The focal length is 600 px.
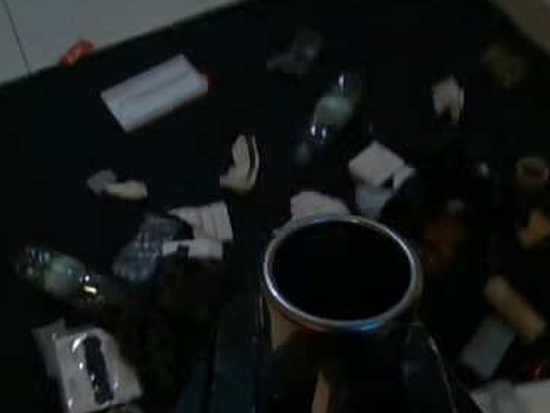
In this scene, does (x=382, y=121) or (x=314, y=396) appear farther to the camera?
(x=382, y=121)

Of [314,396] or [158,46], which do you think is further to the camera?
[158,46]

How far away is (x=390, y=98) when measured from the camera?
35.13 inches

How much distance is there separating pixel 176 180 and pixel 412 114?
351 millimetres

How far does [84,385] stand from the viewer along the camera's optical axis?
65.2 centimetres

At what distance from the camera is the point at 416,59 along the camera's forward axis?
934 mm

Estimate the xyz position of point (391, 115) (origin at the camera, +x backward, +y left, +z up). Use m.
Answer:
(-0.871, -0.168, 0.131)

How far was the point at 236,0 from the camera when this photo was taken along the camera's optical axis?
1.044 metres

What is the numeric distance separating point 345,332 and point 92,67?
0.978 metres

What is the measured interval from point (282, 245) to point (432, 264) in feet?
2.039

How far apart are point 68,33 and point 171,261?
0.527m

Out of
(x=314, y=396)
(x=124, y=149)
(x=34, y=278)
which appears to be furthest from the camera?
(x=124, y=149)

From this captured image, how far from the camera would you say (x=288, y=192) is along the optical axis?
2.636 ft

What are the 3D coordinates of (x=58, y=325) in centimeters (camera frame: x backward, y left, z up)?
(-70.1, 25.9, -14.2)

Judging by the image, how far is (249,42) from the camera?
38.60 inches

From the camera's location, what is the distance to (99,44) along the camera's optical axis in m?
1.001

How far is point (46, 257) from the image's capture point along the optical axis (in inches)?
28.35

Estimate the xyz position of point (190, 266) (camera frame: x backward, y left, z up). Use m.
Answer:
(-0.711, 0.101, -0.072)

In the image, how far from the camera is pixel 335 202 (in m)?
0.743

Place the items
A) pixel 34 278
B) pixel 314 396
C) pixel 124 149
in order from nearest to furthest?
pixel 314 396
pixel 34 278
pixel 124 149

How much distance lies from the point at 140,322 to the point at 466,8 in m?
0.731

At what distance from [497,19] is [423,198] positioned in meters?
0.460

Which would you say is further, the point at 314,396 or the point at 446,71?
the point at 446,71
